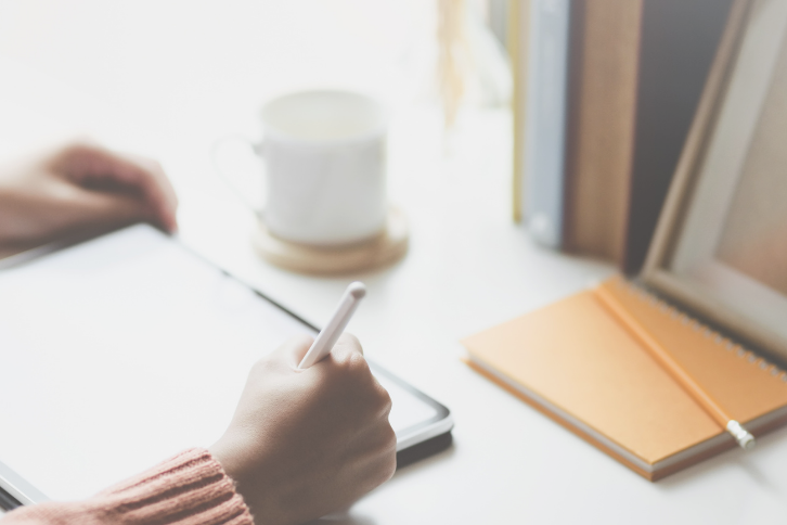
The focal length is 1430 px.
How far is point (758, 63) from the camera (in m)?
0.764
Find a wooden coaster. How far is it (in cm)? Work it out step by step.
Position in the image: (335, 254)
Opposite edges: (258, 254), (407, 243)
Apparent size = √((407 - 258)² + (254 - 243)²) = 149 px
Actual size ≈ 9.2 cm
Depth = focal length × actual size / apparent size = 1430 × 9.2 / 149 = 88.3 cm
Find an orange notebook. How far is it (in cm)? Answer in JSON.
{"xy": [633, 382], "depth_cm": 74.9}
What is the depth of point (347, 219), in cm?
87.5
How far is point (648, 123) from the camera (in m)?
0.816
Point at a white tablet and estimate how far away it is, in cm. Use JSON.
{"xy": [80, 366], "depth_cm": 75.9}
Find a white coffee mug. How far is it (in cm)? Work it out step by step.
Position in the image: (323, 167)
Opposite edges: (321, 90), (325, 245)
Apparent size = √((325 - 321)² + (245 - 90)²) = 155 px
Actual size ≈ 9.5 cm
Depth = focal length × actual size / apparent size = 1430 × 9.5 / 155 = 87.6 cm
